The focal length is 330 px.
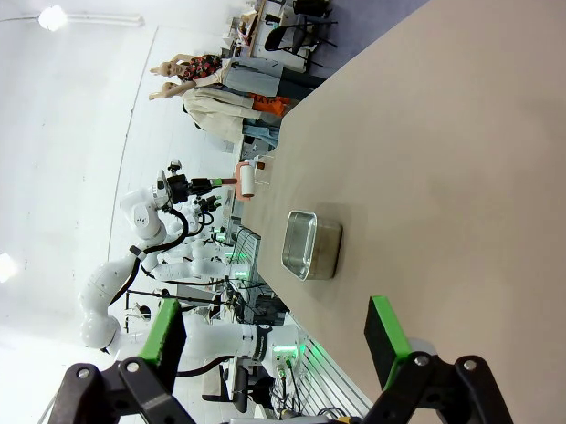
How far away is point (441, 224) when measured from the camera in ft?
1.138

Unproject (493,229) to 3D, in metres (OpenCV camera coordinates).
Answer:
(0.200, 0.016, 0.271)

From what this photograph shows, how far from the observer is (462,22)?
33.0cm

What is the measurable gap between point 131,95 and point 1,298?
11.671ft

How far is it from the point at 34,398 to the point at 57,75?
422.0cm

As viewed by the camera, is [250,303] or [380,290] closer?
[380,290]

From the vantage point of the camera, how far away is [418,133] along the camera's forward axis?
0.414 m

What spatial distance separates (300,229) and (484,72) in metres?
0.510

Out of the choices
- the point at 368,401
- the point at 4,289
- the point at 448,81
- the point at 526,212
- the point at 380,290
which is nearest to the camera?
the point at 526,212

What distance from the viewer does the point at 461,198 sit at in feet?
1.054

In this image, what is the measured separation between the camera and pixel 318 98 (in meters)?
0.853

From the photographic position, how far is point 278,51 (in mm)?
3496

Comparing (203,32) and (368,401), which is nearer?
(368,401)

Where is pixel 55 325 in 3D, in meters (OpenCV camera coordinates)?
(-3.250, 1.610, 3.736)

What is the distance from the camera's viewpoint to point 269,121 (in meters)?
3.097

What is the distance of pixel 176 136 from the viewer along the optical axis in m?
4.230

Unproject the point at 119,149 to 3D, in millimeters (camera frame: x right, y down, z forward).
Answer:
(-2197, -855, 4027)

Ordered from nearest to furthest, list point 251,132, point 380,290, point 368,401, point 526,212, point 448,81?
point 526,212
point 448,81
point 380,290
point 368,401
point 251,132

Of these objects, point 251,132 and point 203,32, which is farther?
point 203,32

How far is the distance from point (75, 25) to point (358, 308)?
545.5 cm

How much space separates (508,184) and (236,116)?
9.981 feet

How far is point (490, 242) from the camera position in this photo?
27.2cm

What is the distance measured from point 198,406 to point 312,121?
3.304 m
